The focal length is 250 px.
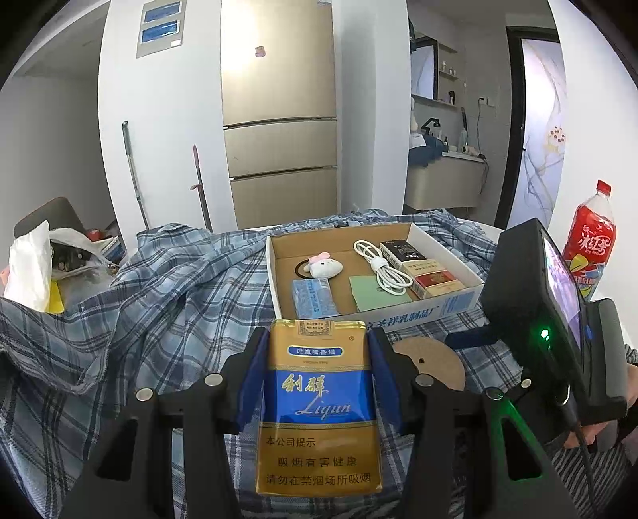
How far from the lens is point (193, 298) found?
273 millimetres

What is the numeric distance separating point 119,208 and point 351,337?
186.7 cm

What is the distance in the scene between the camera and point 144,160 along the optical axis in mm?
1177

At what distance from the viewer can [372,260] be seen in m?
0.329

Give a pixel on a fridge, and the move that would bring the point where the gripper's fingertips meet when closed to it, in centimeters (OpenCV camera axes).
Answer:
(278,119), offset (-17.7, -69.8, 80.3)

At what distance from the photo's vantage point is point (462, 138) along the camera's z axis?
1.639m

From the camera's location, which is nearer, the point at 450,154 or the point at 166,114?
the point at 166,114

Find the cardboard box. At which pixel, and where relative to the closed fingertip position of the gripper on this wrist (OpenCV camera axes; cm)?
(434, 313), offset (12.6, 1.4, 11.2)

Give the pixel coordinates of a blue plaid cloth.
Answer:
[159,288]

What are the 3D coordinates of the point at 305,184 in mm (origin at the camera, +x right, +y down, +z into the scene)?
(-64, -411, 1137)

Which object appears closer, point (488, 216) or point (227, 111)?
point (227, 111)

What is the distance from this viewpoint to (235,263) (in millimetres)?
357

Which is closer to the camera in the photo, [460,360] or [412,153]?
[460,360]

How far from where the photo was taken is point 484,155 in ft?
4.690

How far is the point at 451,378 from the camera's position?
0.546 ft

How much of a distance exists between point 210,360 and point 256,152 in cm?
100.4

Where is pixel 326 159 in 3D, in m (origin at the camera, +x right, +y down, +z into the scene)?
(0.036, -0.530, 1.098)

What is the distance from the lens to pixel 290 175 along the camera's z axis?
1091 millimetres

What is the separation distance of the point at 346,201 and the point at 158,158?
4.437 feet

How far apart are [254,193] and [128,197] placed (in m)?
1.010

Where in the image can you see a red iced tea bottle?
(589,239)
